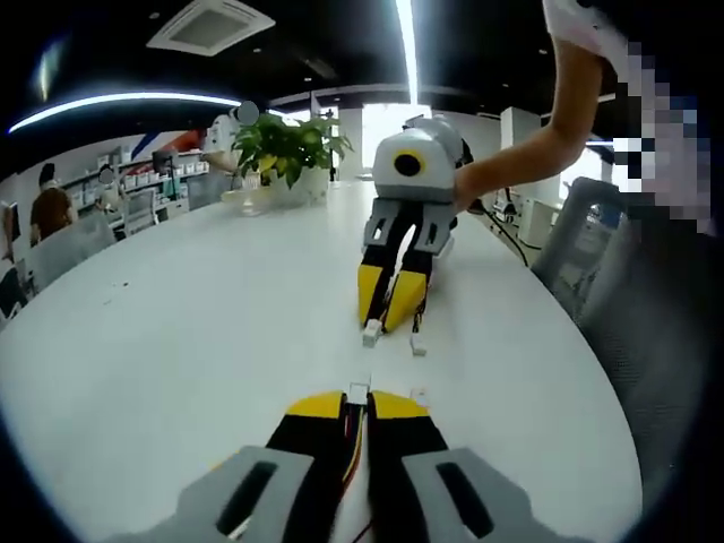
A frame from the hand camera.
Estimate how far from the lens the spot at (287, 327) is. Use centimeters.
=> Approximately 18.4 cm.
Which is closer to the camera if you compare the spot at (472, 115) and the spot at (431, 147)?
=> The spot at (431, 147).
Order the spot at (177, 281) and the spot at (177, 356) by distance to the camera: which is closest?
=> I'd say the spot at (177, 356).
What's the length of the vector from the spot at (287, 327) to the spot at (431, 147), in centimeters?
=> It comes to 19.1 cm.
For my depth test, please say which of the spot at (272, 209) and the spot at (195, 239) is the farther object.
=> The spot at (272, 209), I'd say.
